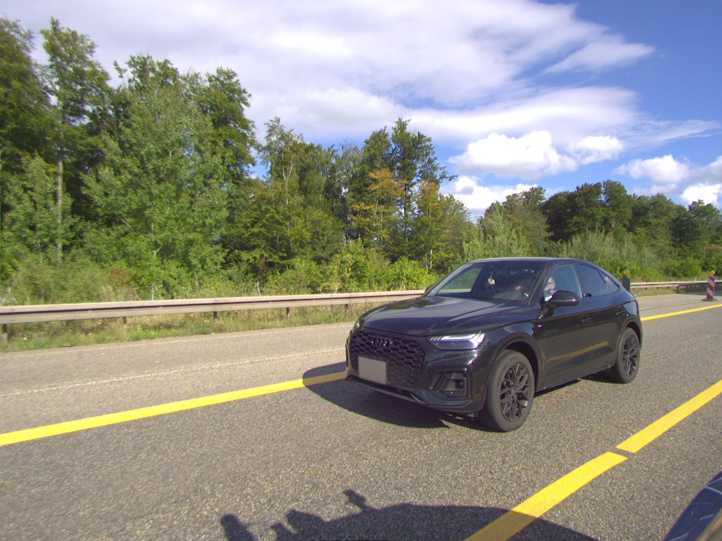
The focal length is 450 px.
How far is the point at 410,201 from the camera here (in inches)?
2427

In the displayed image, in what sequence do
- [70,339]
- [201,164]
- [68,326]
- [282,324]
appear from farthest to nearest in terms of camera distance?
[201,164]
[282,324]
[68,326]
[70,339]

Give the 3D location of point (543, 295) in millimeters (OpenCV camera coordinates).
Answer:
(2320, 308, 5718)

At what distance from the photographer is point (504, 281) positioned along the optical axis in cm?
615

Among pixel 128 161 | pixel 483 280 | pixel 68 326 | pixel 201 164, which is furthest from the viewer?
pixel 201 164

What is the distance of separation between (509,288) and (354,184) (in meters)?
70.8

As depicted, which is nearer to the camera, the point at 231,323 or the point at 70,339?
the point at 70,339

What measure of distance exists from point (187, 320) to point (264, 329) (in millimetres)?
1989

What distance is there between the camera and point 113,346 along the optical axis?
809cm

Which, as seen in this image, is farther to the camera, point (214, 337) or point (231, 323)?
point (231, 323)

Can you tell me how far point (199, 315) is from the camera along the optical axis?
10.9 meters

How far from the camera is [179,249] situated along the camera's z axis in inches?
797

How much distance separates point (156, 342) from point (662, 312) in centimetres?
1580

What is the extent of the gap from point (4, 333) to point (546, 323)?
369 inches

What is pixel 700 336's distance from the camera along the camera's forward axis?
9.91m

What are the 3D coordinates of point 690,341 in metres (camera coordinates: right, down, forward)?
(6.75, 1.39, 9.21)

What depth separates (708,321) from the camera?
12.8m

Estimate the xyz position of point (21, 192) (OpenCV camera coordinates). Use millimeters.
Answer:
(-13754, -3036, 18042)

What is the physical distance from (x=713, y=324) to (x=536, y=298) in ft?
34.9

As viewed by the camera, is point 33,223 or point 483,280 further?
point 33,223

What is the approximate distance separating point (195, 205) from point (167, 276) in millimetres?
3243

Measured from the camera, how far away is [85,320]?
32.0 ft

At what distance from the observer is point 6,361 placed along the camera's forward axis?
6825mm
